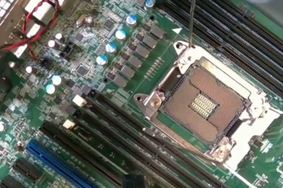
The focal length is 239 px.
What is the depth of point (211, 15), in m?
0.199
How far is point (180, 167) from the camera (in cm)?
20.4
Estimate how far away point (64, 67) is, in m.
0.208
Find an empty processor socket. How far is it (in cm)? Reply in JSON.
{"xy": [205, 105], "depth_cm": 20.4}
